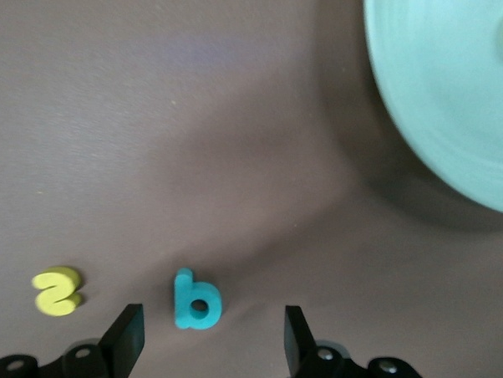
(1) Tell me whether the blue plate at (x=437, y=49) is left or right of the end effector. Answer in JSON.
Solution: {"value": "right"}
